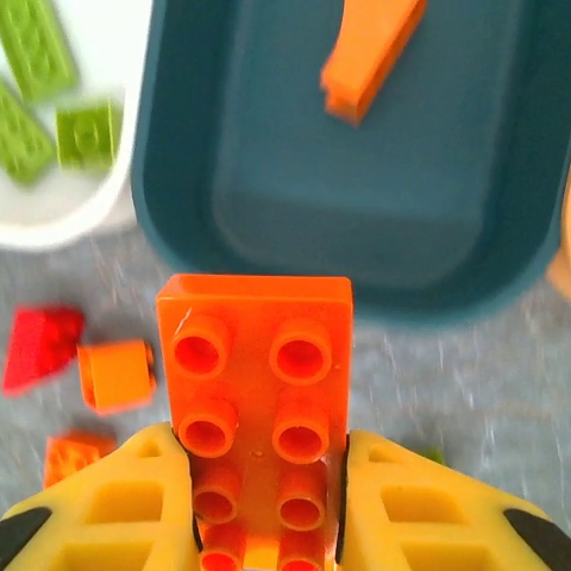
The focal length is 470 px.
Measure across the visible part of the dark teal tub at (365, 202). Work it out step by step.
Actual size ≈ 16.1 cm
Edge pixels: (133, 162), (570, 162)
Apparent size = 570 − 133 = 437 px
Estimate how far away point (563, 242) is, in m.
0.157
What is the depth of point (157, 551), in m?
0.055
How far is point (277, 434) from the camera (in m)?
0.073
